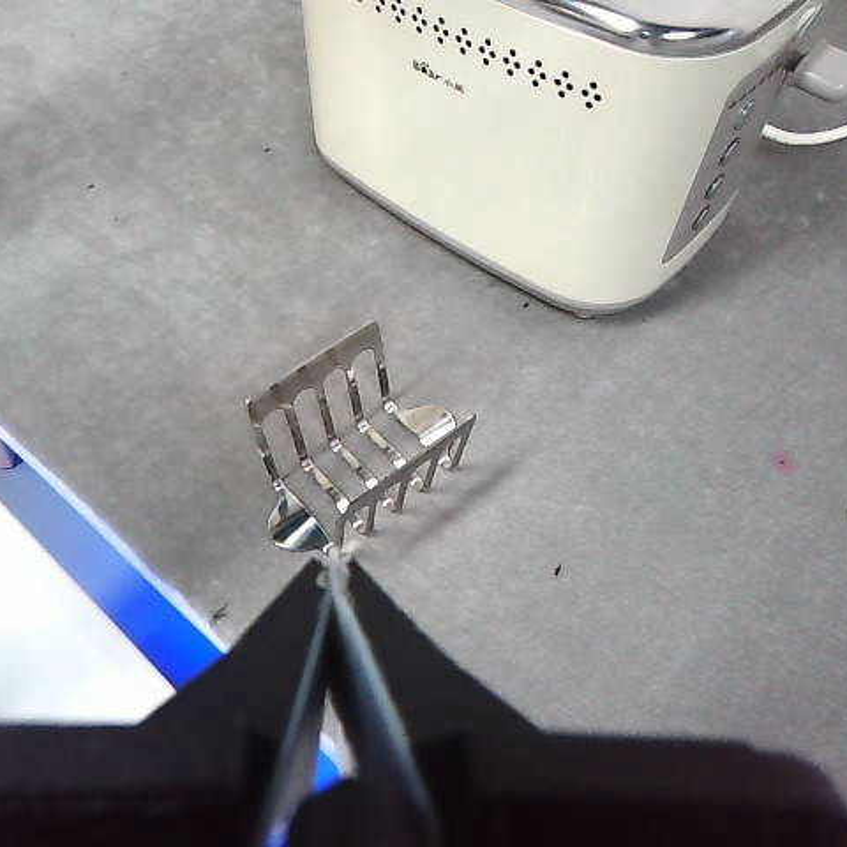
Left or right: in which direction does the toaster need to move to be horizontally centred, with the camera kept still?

Left

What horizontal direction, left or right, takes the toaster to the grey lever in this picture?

Right

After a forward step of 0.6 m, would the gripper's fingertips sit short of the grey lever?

No

